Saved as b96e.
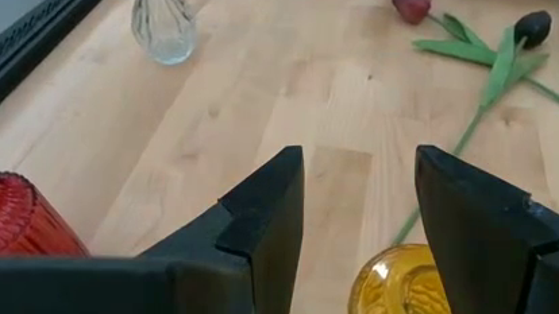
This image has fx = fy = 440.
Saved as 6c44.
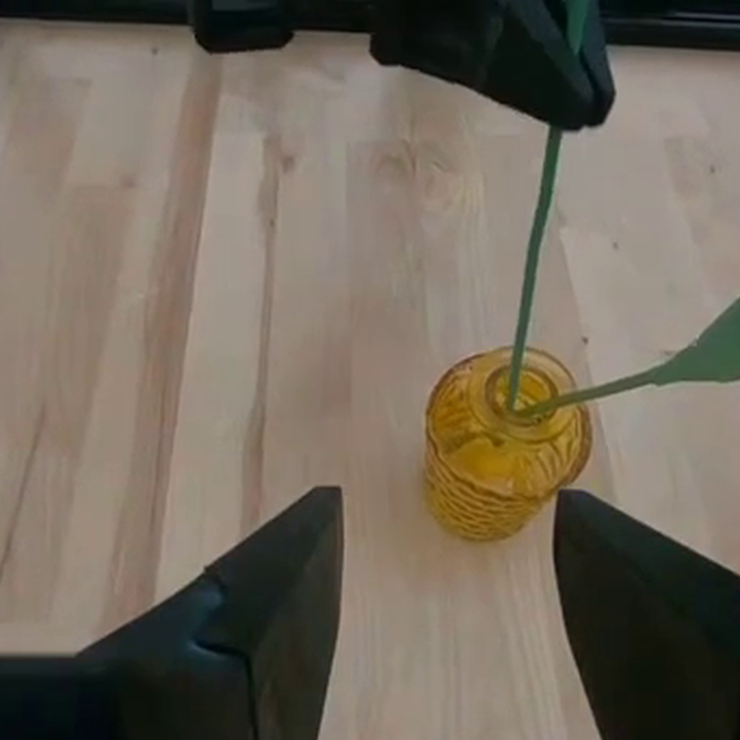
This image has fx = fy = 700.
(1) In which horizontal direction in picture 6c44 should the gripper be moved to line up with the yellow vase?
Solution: Right.
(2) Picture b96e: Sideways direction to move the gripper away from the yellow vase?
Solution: Left.
